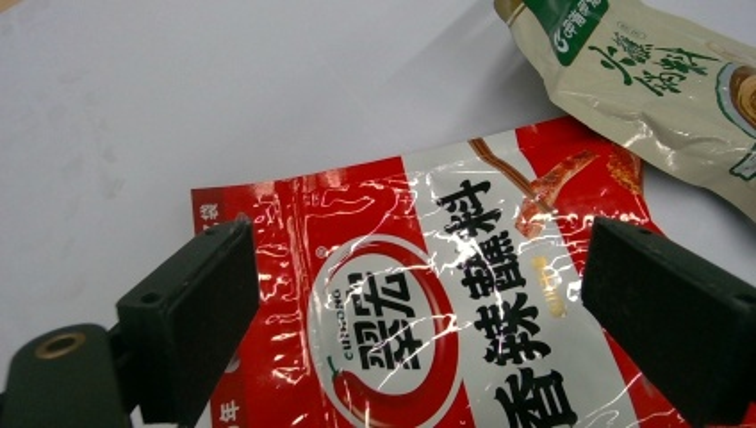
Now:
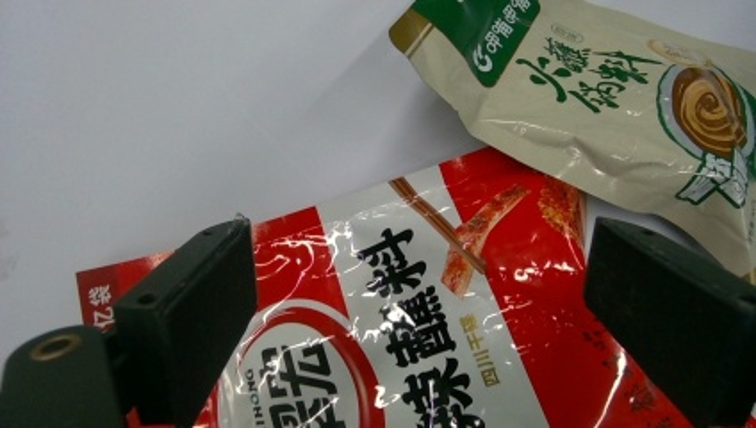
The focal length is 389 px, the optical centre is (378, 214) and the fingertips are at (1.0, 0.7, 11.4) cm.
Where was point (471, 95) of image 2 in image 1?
[552, 69]
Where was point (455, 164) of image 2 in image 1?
[530, 130]
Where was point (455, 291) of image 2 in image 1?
[527, 236]
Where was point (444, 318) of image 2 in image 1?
[516, 258]
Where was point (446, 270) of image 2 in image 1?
[520, 217]
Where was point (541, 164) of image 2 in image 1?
[610, 133]
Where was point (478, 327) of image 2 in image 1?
[547, 267]
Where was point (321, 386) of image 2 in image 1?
[401, 309]
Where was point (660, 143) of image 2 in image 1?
[719, 123]
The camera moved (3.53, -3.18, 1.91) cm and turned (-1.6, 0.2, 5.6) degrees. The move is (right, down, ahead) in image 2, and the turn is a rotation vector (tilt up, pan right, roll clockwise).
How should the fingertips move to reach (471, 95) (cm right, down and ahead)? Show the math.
In image 1: (552, 69)
Lens distortion: small
Corrected for the turn = (552, 69) rotated by (1.6, -0.2, -5.6) degrees = (537, 40)
Shift in x = 537 − 471 = 66 px
Pixels from centre = 537 − 378 = 159 px
Depth = (focal length × move right − pixels from centre × move ahead) ÷ shift = (389 × 3.53 − 159 × 1.91) ÷ 66 = (1373.17 − 303.69) ÷ 66 = 1069.48 ÷ 66 = 16.2 cm
Right of the camera = (x − centre x) × depth ÷ focal length = (471 − 378) × 16.2 ÷ 389 = 3.9 cm
Down from the camera = (y − centre y) × depth ÷ focal length = (95 − 214) × 16.2 ÷ 389 = -5.0 cm
Offset = (right, down, depth) − fingertips = (3.9, -5.0, 16.2) − (1.0, 0.7, 11.4) = (2.9, -5.7, 4.8) cm
Between the fingers? no
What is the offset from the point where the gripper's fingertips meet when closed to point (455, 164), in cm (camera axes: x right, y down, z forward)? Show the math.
In image 1: (530, 130)
Lens distortion: small
Corrected for the turn = (530, 130) rotated by (1.6, -0.2, -5.6) degrees = (520, 104)
Shift in x = 520 − 455 = 65 px
Pixels from centre = 520 − 378 = 142 px
Depth = (focal length × move right − pixels from centre × move ahead) ÷ shift = (389 × 3.53 − 142 × 1.91) ÷ 65 = (1373.17 − 271.22) ÷ 65 = 1101.95 ÷ 65 = 17.0 cm
Right of the camera = (x − centre x) × depth ÷ focal length = (455 − 378) × 17.0 ÷ 389 = 3.4 cm
Down from the camera = (y − centre y) × depth ÷ focal length = (164 − 214) × 17.0 ÷ 389 = -2.2 cm
Offset = (right, down, depth) − fingertips = (3.4, -2.2, 17.0) − (1.0, 0.7, 11.4) = (2.4, -2.9, 5.6) cm
Between the fingers? no
